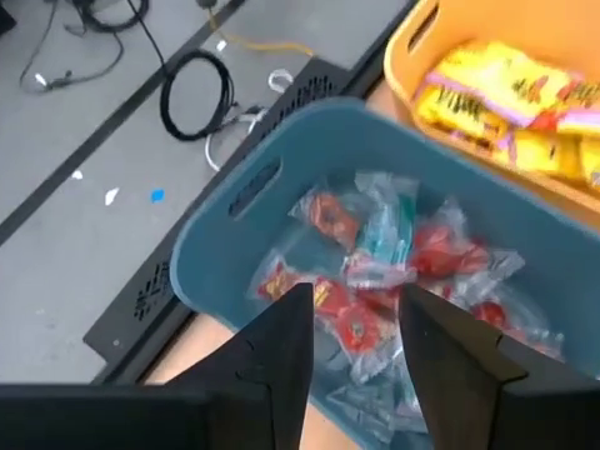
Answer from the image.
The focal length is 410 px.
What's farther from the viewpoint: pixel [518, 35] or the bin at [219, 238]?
Pixel [518, 35] sits farther back.

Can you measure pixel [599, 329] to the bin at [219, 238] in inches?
Around 7.9 inches, point to point.

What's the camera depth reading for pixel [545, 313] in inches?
Roughly 8.9 inches.

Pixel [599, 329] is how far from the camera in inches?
7.3 inches or so.

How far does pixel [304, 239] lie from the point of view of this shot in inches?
It's about 11.0 inches away.

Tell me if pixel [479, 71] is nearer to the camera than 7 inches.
no

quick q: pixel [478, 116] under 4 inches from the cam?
no

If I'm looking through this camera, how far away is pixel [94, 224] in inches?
Its depth is about 54.5 inches.

